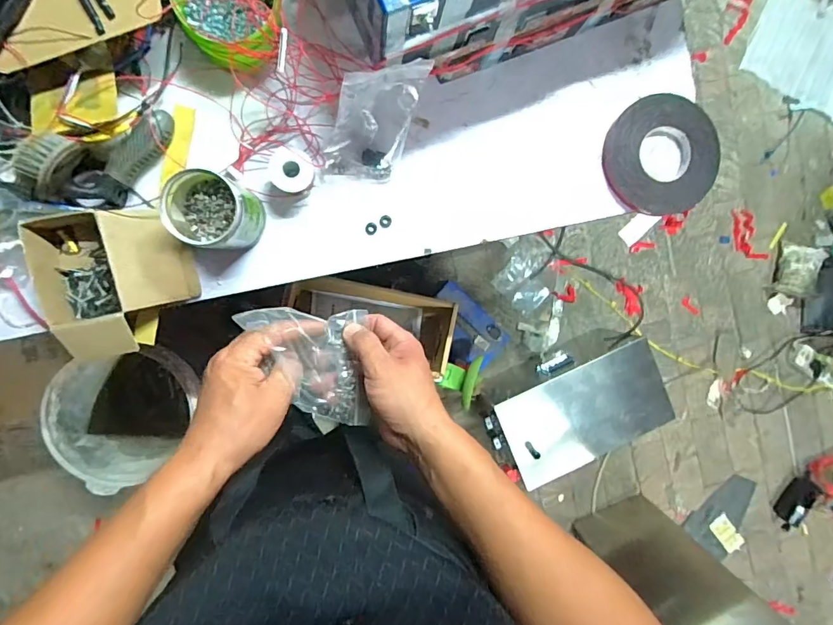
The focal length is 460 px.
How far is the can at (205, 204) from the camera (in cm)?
55.1
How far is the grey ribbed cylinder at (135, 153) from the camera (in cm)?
56.5
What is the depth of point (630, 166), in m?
0.660
